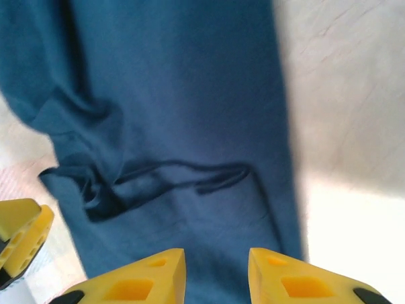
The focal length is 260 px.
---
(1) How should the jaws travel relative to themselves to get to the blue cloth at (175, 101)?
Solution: Left by 0.017 m, up by 0.046 m and forward by 0.044 m.
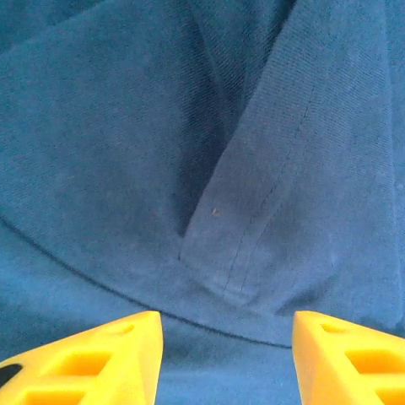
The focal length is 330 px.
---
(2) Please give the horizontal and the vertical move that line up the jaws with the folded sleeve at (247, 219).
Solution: Right by 0.007 m and up by 0.016 m.
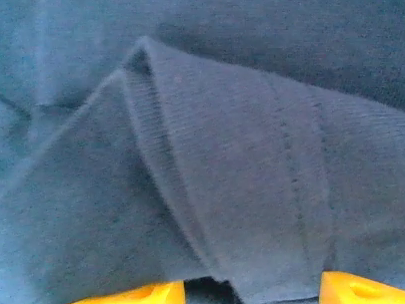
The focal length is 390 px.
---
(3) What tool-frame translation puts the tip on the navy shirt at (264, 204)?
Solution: Right by 0.003 m, up by 0.026 m and back by 0.001 m.
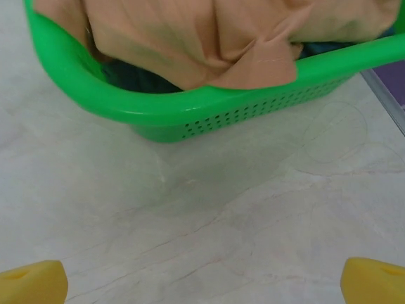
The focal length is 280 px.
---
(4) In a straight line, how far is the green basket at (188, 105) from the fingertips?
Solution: 0.074 m.
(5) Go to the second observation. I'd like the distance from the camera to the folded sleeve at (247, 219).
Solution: 0.116 m.
